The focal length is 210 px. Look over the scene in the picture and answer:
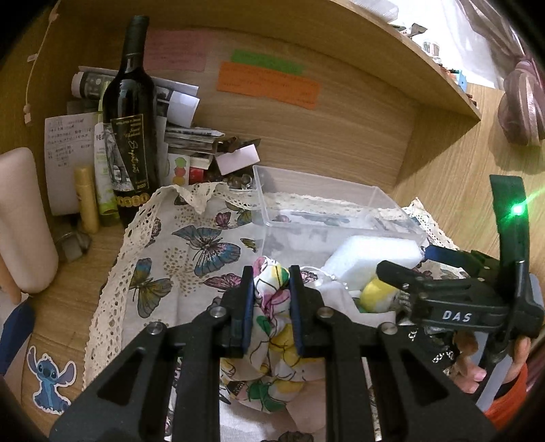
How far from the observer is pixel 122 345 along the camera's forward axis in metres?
0.11

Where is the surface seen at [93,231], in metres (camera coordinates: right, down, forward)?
(-0.263, 0.017, 0.223)

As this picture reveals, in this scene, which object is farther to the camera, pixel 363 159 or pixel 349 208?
pixel 363 159

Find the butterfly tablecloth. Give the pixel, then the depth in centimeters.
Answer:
(191, 245), 24.5 centimeters

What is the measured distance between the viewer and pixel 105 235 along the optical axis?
0.752ft

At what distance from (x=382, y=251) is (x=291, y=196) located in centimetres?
21.6

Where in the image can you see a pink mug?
(24,224)

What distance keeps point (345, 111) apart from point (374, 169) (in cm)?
18.7

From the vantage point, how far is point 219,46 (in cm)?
28.3

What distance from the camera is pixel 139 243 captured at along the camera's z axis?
0.22m

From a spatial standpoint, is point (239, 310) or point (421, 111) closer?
point (239, 310)

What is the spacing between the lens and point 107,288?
14.9cm

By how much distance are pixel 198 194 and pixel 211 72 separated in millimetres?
243

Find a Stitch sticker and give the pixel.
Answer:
(51, 381)

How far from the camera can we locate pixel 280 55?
1.044 ft

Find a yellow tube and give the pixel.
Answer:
[87, 197]

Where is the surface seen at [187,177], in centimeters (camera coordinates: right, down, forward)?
(-12.9, -6.3, 29.4)

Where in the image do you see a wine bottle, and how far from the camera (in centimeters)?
(131,129), 17.4 centimeters

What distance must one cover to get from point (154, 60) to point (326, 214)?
1.519 ft

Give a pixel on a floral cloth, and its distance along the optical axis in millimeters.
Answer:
(271, 292), 109 millimeters

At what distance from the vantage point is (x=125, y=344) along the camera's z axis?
11.4 cm

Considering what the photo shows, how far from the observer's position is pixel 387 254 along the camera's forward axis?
7.42 inches
